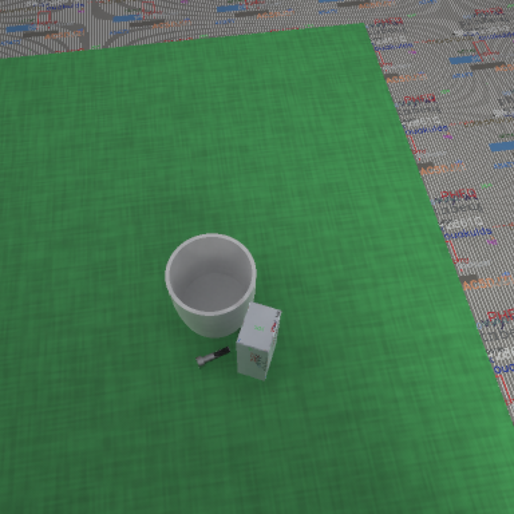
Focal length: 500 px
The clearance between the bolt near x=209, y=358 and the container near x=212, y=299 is 0.011m.
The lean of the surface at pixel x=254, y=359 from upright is 0°.
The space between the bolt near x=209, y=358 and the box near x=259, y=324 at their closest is 0.013m.
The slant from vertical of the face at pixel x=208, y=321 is 0°.
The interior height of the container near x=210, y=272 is 0.073m.
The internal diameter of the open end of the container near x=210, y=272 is 0.078m.
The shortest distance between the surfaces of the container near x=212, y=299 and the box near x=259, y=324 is 0.009m.
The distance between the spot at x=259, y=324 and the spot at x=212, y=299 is 0.121m.
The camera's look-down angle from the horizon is 63°.
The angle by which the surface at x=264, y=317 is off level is 0°.
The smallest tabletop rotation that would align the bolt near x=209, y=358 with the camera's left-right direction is 26°.
